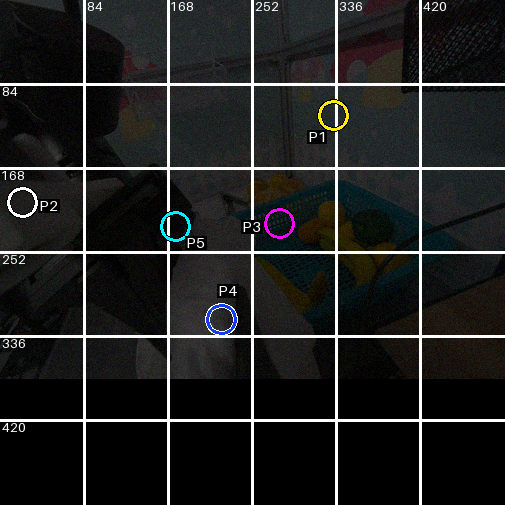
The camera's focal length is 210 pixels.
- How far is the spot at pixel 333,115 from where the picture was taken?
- Somewhere near 61.1 centimeters.
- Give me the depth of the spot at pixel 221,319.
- Its depth is about 7.1 centimeters.
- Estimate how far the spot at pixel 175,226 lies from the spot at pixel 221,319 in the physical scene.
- The distance is about 10.6 centimeters.
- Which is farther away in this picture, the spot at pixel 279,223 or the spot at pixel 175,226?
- That's the spot at pixel 279,223.
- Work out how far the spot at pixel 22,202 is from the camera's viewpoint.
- 5.5 centimeters, roughly.
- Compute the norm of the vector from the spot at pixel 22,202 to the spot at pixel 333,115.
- Close to 65.8 centimeters.
